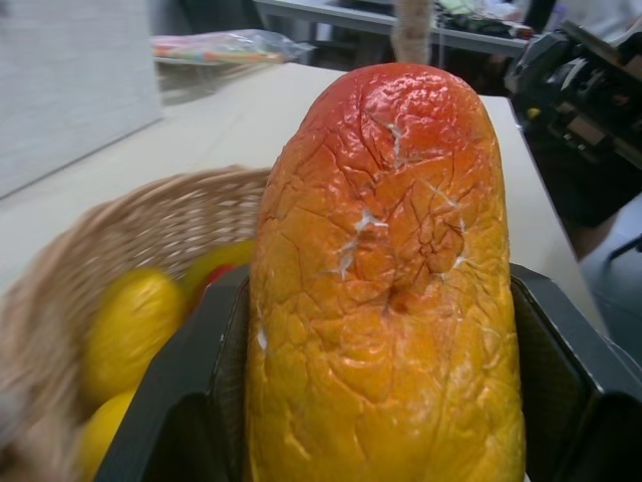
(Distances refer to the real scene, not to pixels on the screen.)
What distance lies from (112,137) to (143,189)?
299 mm

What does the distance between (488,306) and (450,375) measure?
0.56 inches

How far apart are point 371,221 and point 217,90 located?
0.609 meters

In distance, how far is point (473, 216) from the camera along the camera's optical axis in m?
0.071

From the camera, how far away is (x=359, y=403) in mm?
58

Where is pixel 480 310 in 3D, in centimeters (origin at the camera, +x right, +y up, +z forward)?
(2.7, -1.1, 6.6)

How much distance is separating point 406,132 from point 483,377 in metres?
0.045

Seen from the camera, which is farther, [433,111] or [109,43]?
[109,43]

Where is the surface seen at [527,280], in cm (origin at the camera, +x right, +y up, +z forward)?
(3.9, -0.7, 7.5)

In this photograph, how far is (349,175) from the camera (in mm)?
70

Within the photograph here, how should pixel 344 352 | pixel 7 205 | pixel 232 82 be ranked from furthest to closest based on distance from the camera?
pixel 232 82 > pixel 7 205 > pixel 344 352

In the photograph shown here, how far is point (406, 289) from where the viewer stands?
0.211ft

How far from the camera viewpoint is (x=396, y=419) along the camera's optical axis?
56 mm

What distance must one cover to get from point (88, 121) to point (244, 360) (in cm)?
43.9

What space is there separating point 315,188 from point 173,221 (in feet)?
0.583

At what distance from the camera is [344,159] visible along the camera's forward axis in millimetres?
71

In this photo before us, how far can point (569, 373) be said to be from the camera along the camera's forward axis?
59 millimetres

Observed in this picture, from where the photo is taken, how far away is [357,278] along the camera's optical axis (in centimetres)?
6.4

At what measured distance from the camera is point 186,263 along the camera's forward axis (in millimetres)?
251

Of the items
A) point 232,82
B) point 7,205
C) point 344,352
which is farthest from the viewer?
point 232,82

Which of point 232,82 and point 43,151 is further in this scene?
point 232,82

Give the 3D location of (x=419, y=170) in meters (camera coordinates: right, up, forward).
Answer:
(0.018, 0.013, 0.071)

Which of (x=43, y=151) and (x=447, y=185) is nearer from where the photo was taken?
(x=447, y=185)
